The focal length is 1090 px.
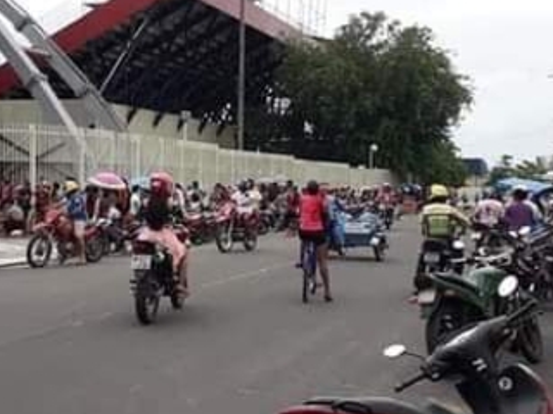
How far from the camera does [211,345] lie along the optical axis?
1068cm

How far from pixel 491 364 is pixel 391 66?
65.0 metres

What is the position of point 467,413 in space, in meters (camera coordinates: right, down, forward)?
(1.02, 1.10, 5.87)

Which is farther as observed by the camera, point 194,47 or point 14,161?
point 194,47

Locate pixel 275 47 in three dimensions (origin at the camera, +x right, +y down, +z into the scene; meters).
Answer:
(-0.07, -10.51, 71.43)

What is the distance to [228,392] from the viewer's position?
27.7 feet

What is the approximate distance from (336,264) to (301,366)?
11.9 meters

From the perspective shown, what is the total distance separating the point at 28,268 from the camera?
767 inches

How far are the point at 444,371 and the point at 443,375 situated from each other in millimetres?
22

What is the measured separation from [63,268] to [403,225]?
95.2 ft

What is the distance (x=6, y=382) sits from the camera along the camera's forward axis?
28.1ft

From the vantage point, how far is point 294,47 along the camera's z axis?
7006 centimetres

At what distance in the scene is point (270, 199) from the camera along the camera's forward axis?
115 ft

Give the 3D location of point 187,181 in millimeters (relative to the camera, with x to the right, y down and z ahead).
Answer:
(-3046, -856, 36978)

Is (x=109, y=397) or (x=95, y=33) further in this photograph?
(x=95, y=33)

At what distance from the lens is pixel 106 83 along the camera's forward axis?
5423 cm

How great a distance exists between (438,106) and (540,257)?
57.4 m

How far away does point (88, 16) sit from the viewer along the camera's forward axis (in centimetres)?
5070

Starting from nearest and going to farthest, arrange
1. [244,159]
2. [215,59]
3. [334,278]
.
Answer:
[334,278] < [244,159] < [215,59]

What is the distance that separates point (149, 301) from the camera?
12163 millimetres

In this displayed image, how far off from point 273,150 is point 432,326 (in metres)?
65.2

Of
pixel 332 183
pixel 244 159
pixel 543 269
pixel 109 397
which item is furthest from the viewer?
pixel 332 183

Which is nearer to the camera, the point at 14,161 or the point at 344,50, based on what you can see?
the point at 14,161
